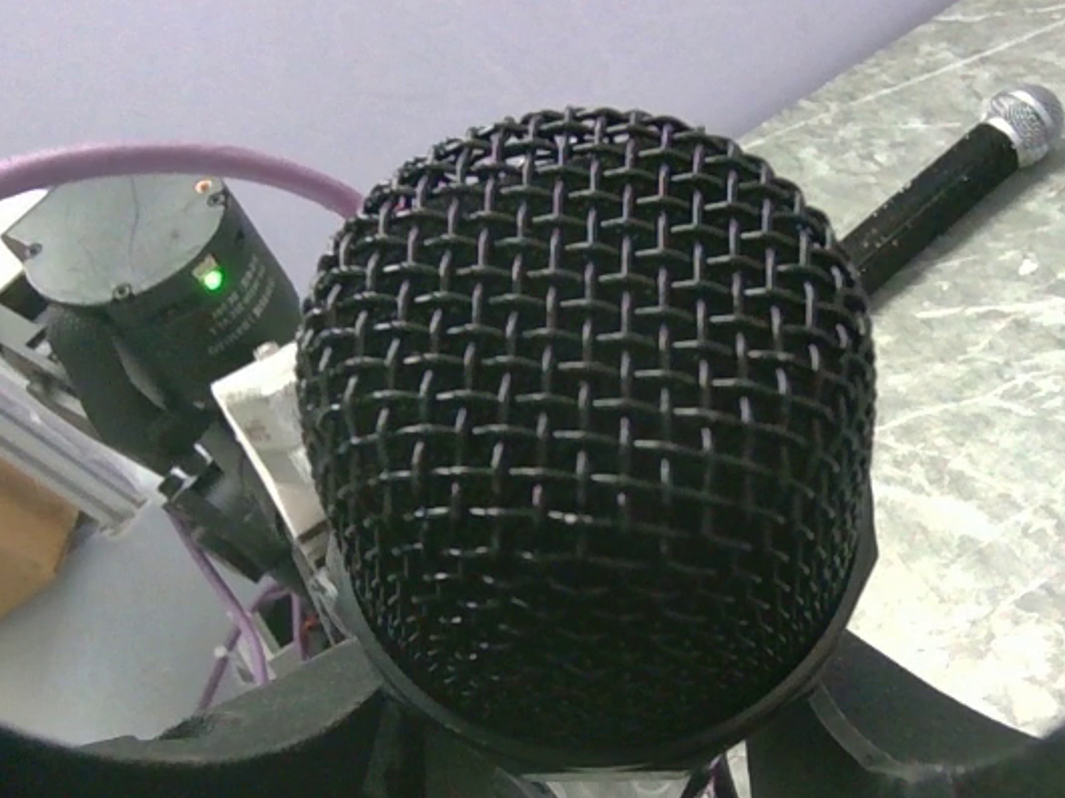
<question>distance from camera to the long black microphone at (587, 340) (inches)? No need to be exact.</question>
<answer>Roughly 3 in</answer>
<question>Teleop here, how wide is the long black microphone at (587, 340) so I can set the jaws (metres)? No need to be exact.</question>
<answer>Roughly 0.05 m</answer>
